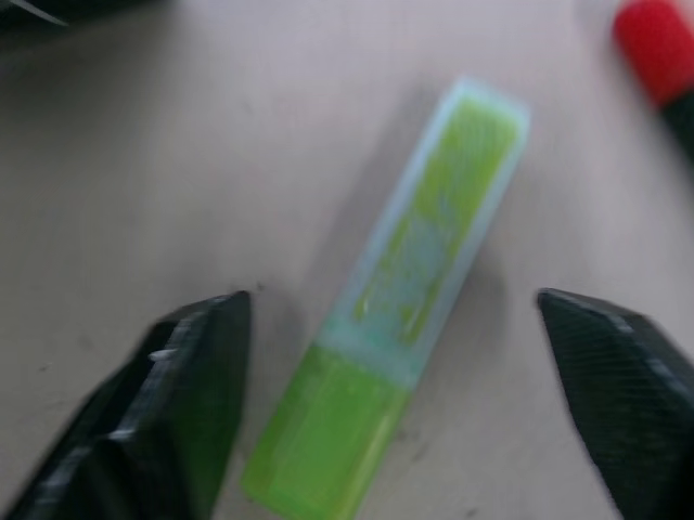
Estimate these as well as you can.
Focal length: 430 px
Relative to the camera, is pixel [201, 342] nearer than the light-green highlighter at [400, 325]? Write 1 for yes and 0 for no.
1
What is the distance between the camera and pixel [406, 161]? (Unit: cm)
Approximately 11.7 centimeters
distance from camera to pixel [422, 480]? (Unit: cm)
Approximately 9.6 centimeters
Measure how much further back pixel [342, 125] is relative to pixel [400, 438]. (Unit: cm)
Approximately 2.0 centimeters
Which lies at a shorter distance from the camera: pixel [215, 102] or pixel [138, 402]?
Pixel [138, 402]
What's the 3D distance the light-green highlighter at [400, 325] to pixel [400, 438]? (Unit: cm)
Approximately 2.8 centimeters
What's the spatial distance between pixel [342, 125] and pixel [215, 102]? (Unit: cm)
Approximately 3.5 centimeters
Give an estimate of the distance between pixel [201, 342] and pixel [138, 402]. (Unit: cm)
Approximately 1.4 centimeters
